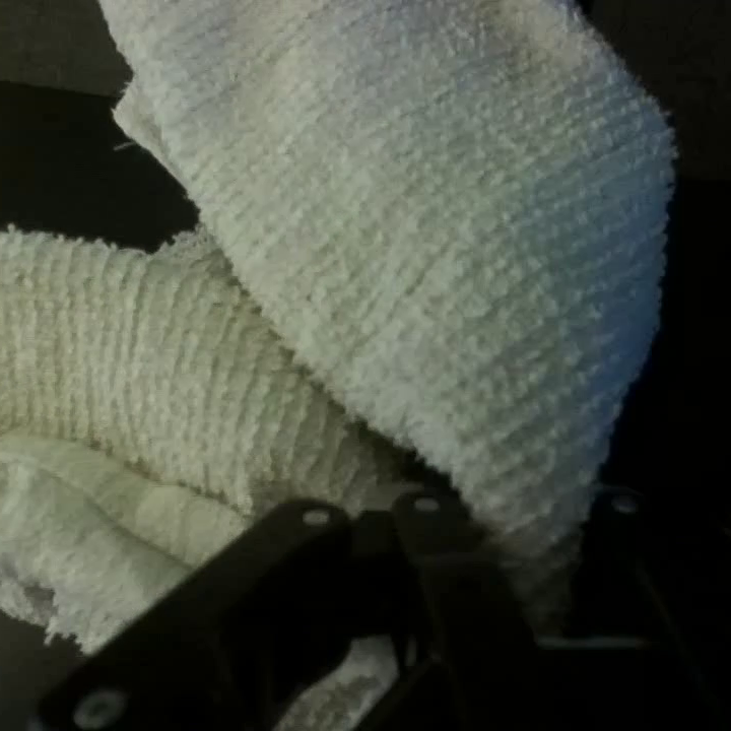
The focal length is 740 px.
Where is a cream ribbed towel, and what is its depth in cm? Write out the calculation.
Position in the image: (412, 145)
Edges: (279, 334), (616, 58)
Size in the image = √((616 − 279)² + (334 − 58)²) = 436 px
Actual size ≈ 8.3 cm
Depth = focal length × actual size / size in the image = 740 × 8.3 / 436 = 14.1 cm
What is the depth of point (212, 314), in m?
0.153
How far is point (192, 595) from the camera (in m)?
0.101
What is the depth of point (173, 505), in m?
0.157
